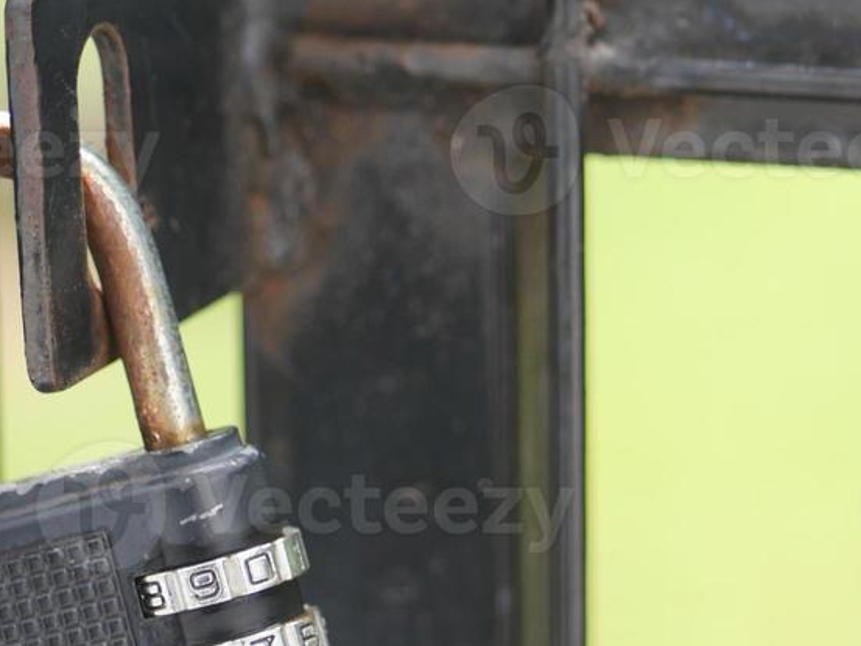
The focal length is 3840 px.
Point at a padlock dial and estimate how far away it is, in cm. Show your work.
Location: (224, 576)
Edge pixels: (144, 601), (302, 553)
Span in the image = sqrt((302 - 144)^2 + (601 - 553)^2) = 165 px
Physical span: about 1.5 cm
Depth = focal length * physical span / span in the image = 3840 * 1.5 / 165 = 34.9 cm
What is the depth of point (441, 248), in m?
0.385
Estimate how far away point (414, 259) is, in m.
0.386
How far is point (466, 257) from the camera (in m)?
0.385
